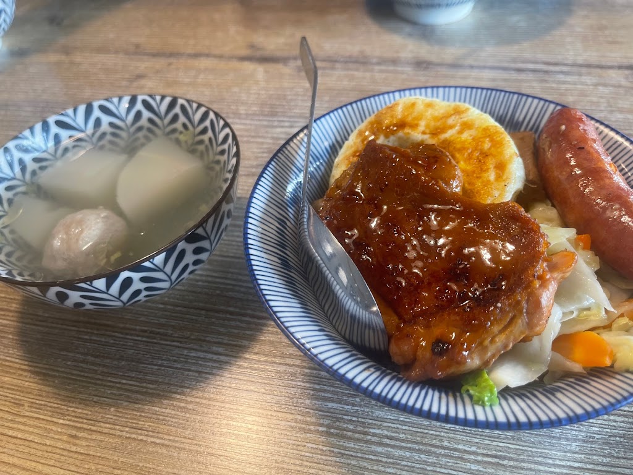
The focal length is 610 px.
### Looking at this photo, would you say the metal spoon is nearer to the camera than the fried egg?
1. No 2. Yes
2. Yes

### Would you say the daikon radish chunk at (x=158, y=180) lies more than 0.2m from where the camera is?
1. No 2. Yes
2. Yes

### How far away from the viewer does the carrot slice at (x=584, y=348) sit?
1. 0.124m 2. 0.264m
2. 0.264m

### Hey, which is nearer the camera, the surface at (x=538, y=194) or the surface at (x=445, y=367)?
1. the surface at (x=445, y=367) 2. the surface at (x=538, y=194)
1. the surface at (x=445, y=367)

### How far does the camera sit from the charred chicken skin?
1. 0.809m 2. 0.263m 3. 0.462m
2. 0.263m

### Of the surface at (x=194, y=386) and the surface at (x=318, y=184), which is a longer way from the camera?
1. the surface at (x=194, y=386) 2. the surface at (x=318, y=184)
2. the surface at (x=318, y=184)

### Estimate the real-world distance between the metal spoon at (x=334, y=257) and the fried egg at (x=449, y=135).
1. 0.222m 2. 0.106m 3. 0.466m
2. 0.106m

